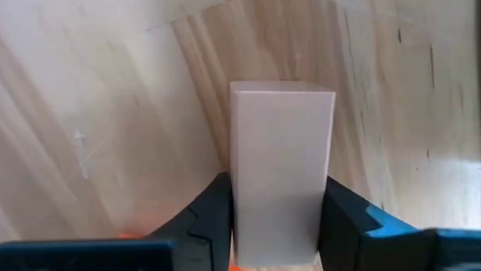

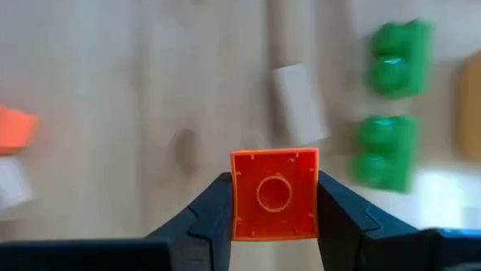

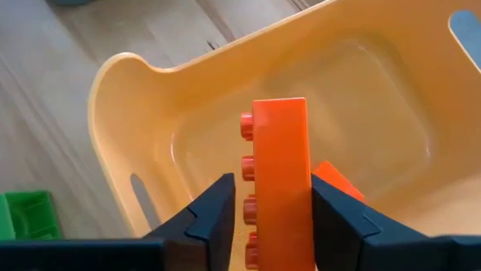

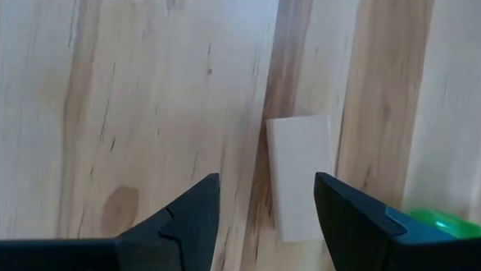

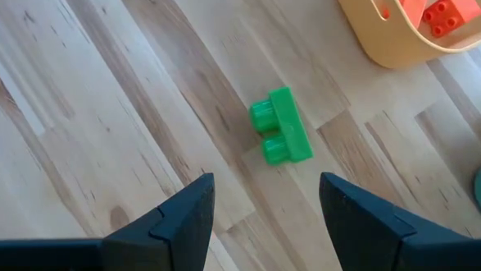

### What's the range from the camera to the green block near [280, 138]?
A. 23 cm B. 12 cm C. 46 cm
A.

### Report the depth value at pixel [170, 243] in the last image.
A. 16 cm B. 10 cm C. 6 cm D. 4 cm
C.

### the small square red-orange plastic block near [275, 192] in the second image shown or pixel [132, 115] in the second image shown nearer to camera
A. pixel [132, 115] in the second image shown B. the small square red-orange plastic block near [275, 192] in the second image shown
B.

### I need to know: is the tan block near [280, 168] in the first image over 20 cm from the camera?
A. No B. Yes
A.

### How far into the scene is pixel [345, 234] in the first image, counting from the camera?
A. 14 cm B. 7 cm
B.

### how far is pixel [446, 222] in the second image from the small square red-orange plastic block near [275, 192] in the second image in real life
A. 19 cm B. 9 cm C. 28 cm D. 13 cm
C.

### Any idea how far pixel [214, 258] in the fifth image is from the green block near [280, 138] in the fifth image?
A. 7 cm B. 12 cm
B.

